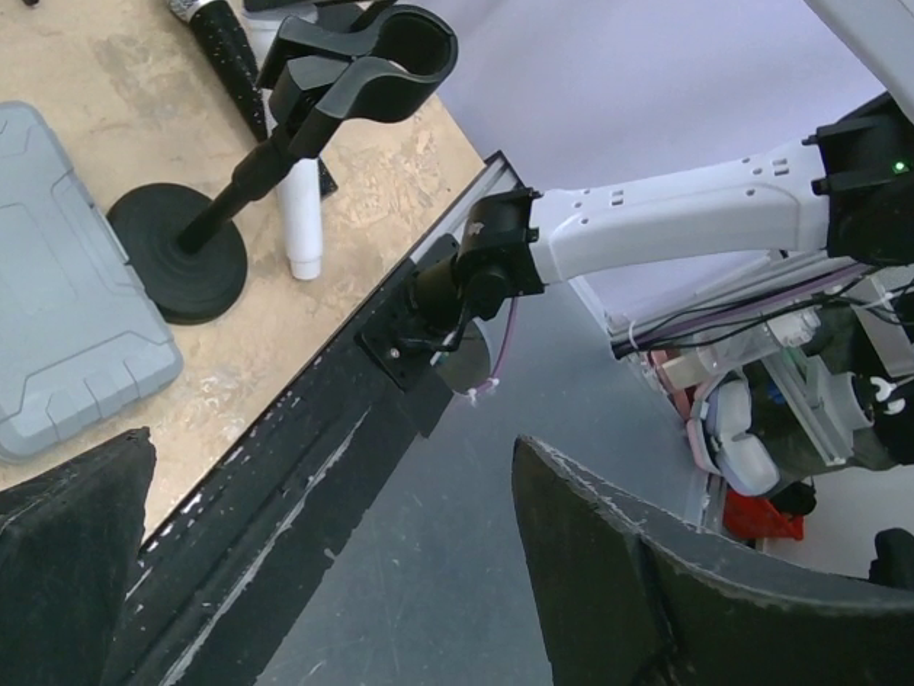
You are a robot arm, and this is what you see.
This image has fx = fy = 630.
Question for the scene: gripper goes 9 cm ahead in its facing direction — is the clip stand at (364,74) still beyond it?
yes
